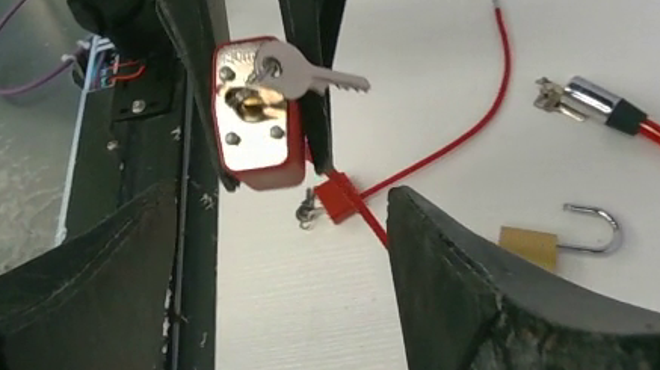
Would a straight-line move of 3.7 centimetres from the gripper's fingertips be enough to reach the red padlock? Answer yes or no. -> yes
Is the direct distance between the silver key and the gripper's fingertips at most 2 centimetres? Answer yes or no. -> no
